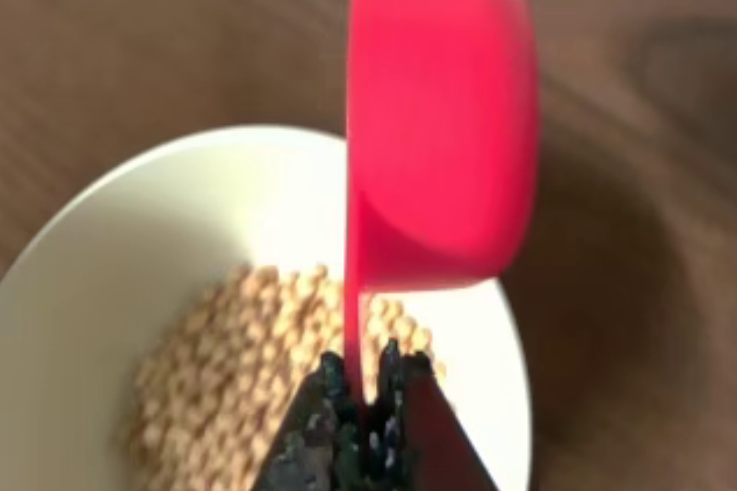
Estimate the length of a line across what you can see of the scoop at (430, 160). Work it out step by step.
Physical size ≈ 2.5 cm
Edges: (348, 160), (534, 162)
Size in the image = sqrt((534 - 348)^2 + (162 - 160)^2) = 186 px
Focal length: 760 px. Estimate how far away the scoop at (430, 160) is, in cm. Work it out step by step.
Distance from the camera = focal length * physical size / size in the image = 760 * 2.5 / 186 = 10.2 cm
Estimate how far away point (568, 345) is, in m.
0.28
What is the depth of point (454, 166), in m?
0.10
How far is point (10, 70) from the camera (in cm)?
42.0
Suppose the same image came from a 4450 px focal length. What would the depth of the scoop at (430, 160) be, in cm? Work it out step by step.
Distance from the camera = focal length * physical size / size in the image = 4450 * 2.5 / 186 = 59.8 cm
